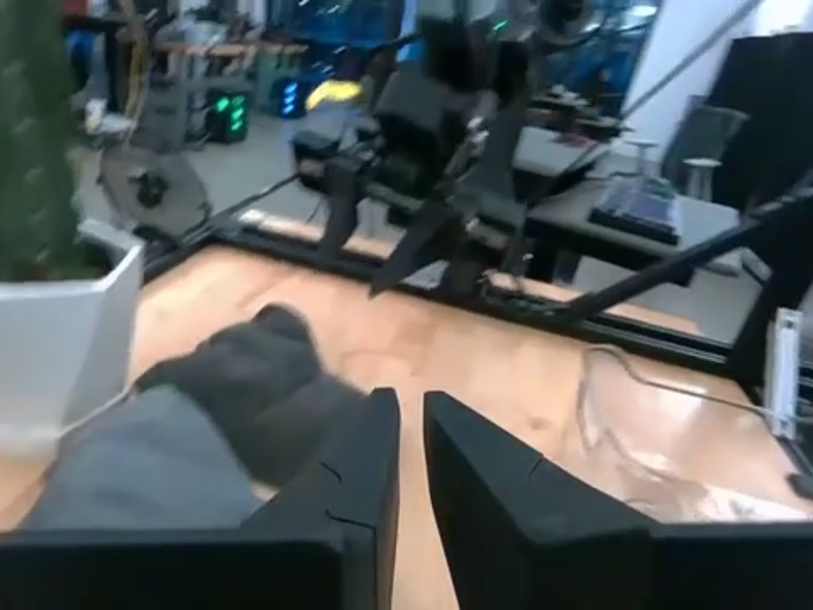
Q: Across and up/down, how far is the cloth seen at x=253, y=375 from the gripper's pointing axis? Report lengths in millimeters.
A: 92 mm to the left and 144 mm down
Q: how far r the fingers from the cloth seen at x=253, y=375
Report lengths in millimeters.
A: approximately 345 mm
